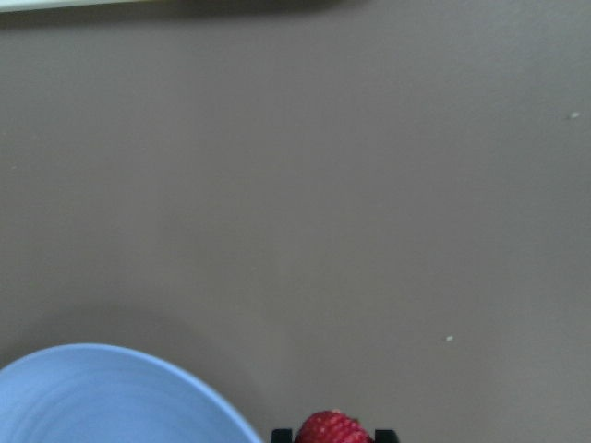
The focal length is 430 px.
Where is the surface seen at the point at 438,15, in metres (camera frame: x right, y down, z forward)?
(0.071, -0.102, 0.213)

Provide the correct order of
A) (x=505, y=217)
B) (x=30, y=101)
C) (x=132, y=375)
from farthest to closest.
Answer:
(x=30, y=101) → (x=132, y=375) → (x=505, y=217)

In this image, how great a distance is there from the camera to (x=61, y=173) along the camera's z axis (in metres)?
0.26

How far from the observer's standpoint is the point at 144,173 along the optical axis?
248mm

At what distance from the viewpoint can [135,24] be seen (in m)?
0.25

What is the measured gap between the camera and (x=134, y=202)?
0.25m

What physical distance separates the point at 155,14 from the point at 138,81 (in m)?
0.04

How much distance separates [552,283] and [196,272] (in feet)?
0.59

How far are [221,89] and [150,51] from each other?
5.1 cm

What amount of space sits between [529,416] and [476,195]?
109 millimetres

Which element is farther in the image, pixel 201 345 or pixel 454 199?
pixel 201 345

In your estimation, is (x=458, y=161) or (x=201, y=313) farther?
(x=201, y=313)

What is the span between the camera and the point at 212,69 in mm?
239

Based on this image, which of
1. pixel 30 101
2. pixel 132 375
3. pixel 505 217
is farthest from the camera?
pixel 30 101

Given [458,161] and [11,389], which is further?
[11,389]

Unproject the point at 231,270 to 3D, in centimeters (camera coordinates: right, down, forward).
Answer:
(-3.6, 2.8, 23.6)

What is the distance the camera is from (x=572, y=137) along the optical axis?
200 mm

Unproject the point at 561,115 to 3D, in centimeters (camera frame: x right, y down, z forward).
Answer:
(12.5, -4.9, 20.1)

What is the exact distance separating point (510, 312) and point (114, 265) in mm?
216

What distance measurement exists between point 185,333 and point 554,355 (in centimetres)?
18.9

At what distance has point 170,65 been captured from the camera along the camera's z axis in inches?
9.64

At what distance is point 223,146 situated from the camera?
0.24 m

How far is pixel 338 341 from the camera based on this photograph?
22.3 centimetres
